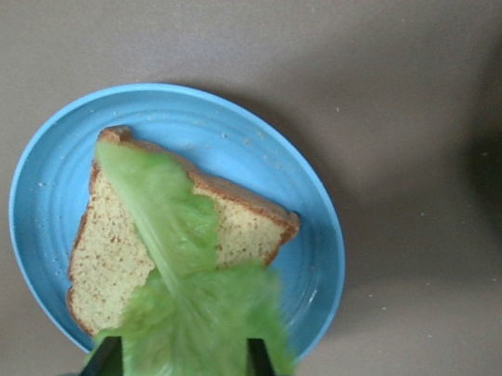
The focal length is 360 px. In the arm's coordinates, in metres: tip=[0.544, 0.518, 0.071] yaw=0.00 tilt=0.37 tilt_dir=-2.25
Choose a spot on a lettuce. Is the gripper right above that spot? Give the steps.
Lettuce: at (190, 321)
Going straight down, the gripper lands at: (186, 356)
Gap right in the image ≈ 0.000 m
Gap up in the image ≈ 0.015 m
Image right, in the arm's axes = (cos(yaw), sin(yaw)) = (cos(0.00), sin(0.00)) = (1.000, 0.000)
Image up, in the arm's axes = (-sin(yaw), cos(yaw)) = (0.000, 1.000)
Move = gap right × image right + gap up × image up = 0.000 × (1.000, 0.000) + 0.015 × (0.000, 1.000) = (0.000, 0.015) m
Goal = tip + move = (0.544, 0.518) + (0.000, 0.015) = (0.544, 0.533) m
Length of the move = √(0.000² + 0.015²) = 0.015 m
Lined up (within 0.02 m)? 0.015 < 0.02, so yes
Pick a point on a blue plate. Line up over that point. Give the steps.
Blue plate: at (238, 148)
Going straight down, the gripper lands at: (186, 356)
Gap right in the image ≈ 0.012 m
Gap up in the image ≈ 0.083 m
Image right, in the arm's axes = (cos(yaw), sin(yaw)) = (cos(0.00), sin(0.00)) = (1.000, 0.000)
Image up, in the arm's axes = (-sin(yaw), cos(yaw)) = (0.000, 1.000)
Move = gap right × image right + gap up × image up = 0.012 × (1.000, 0.000) + 0.083 × (0.000, 1.000) = (0.012, 0.083) m
Goal = tip + move = (0.544, 0.518) + (0.012, 0.083) = (0.556, 0.601) m
Length of the move = √(0.012² + 0.083²) = 0.084 m
Lined up to begin with (within 0.02 m)? 0.084 ≥ 0.02, so no
